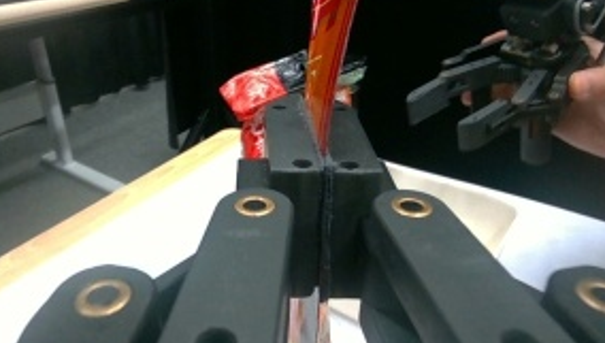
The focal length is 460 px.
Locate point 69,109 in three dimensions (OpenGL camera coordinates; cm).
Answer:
(-123.7, 32.7, -236.3)

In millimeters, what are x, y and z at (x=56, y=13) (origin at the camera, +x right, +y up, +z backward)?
(-650, 416, -1165)

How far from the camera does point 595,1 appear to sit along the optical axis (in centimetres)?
34.8

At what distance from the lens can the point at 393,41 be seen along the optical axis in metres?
1.240

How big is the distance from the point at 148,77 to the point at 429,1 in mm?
2016

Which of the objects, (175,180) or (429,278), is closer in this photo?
(429,278)

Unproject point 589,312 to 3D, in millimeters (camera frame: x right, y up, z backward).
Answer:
(34, -16, -57)

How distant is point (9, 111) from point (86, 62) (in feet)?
2.579

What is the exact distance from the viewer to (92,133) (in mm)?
2207

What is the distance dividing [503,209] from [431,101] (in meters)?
0.134

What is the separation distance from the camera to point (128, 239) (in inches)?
20.35

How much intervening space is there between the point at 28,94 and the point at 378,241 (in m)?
1.964

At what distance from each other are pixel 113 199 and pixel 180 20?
1.056 meters

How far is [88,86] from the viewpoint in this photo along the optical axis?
7.916 feet

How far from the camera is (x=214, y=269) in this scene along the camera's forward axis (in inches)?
2.44

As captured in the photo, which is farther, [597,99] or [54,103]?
[54,103]

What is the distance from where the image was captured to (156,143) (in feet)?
6.963

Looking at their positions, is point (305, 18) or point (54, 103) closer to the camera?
point (305, 18)

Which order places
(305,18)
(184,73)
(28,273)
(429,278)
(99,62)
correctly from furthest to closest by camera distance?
1. (99,62)
2. (184,73)
3. (305,18)
4. (28,273)
5. (429,278)

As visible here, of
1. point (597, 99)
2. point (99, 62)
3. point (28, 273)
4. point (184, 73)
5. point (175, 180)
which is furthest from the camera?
point (99, 62)

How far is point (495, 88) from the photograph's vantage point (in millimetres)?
413

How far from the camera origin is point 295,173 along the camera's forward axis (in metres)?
0.087

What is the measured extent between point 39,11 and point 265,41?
669mm
